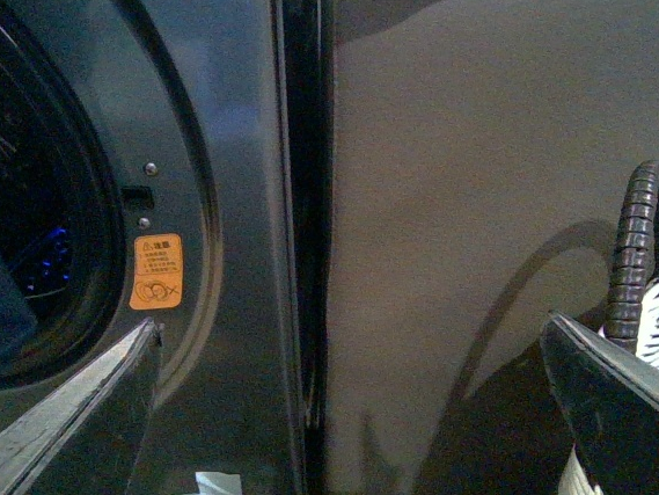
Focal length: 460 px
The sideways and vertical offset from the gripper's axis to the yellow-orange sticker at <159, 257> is 10.2 cm to the left and 10.0 cm down.
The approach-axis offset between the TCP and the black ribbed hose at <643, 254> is 6.4 cm.
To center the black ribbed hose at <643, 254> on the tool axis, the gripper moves 11.7 cm to the right and 2.4 cm down.
